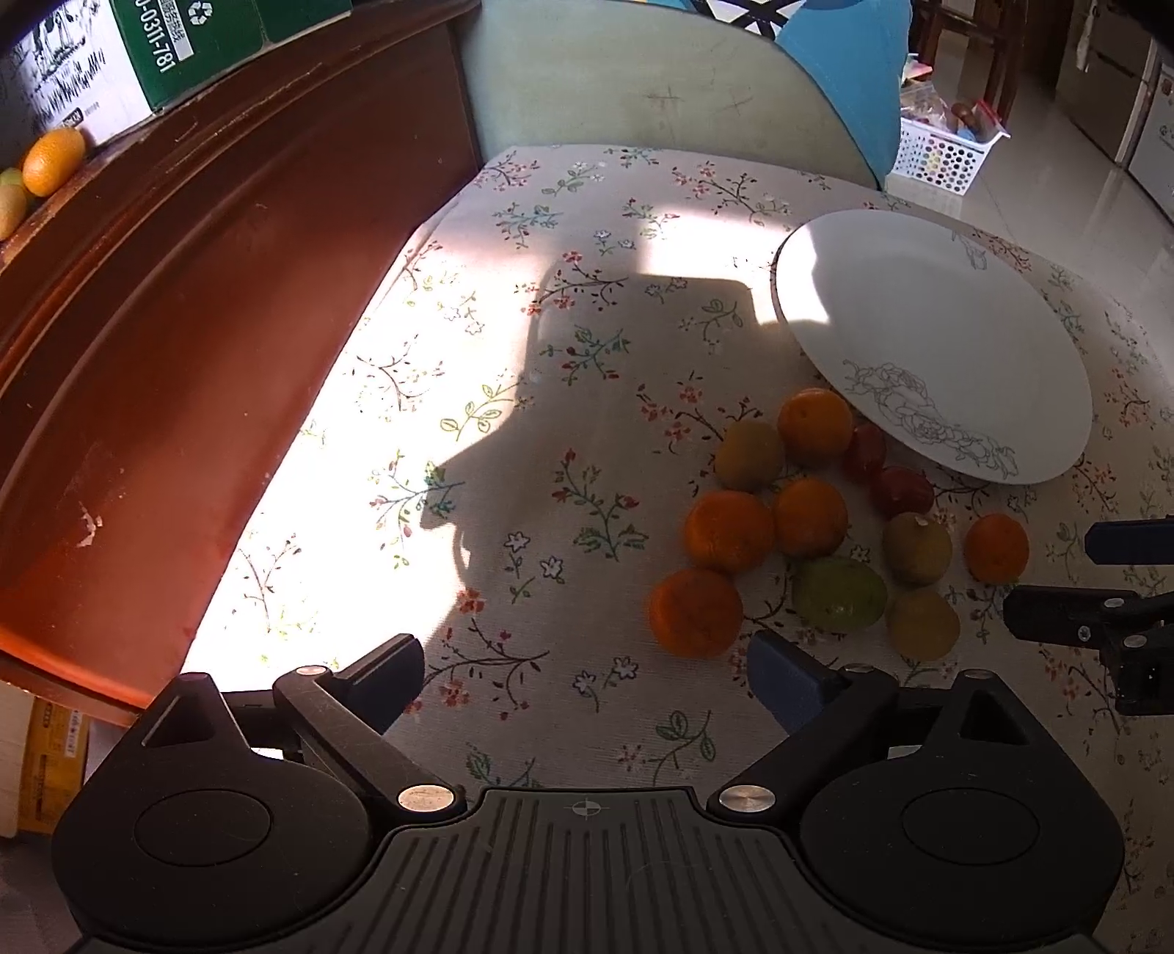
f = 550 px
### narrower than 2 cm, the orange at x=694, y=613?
no

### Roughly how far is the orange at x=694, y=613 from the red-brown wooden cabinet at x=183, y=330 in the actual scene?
Somewhere around 22.9 cm.

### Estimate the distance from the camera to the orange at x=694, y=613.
The orange at x=694, y=613 sits about 17.4 cm away.

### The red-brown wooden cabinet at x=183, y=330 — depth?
Estimated at 17.3 cm.

